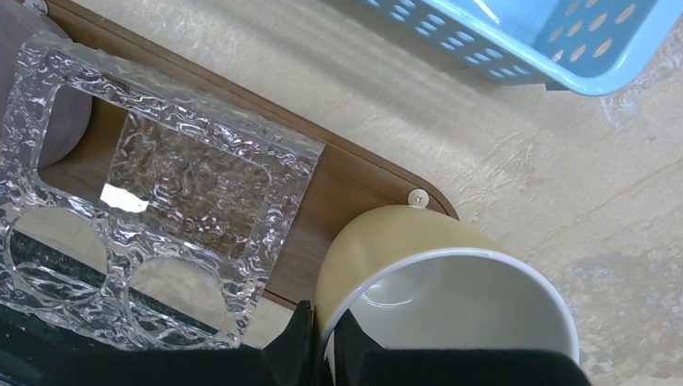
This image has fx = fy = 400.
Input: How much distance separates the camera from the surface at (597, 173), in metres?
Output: The depth is 0.246 metres.
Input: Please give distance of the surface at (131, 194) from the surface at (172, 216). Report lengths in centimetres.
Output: Straight line: 9.6 centimetres.
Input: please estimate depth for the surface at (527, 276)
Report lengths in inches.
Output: I'd say 5.0 inches.
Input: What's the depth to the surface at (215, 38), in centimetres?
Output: 22.9 centimetres or so.
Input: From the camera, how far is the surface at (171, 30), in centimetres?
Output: It's 22.7 centimetres away.
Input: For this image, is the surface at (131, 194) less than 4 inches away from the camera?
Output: no
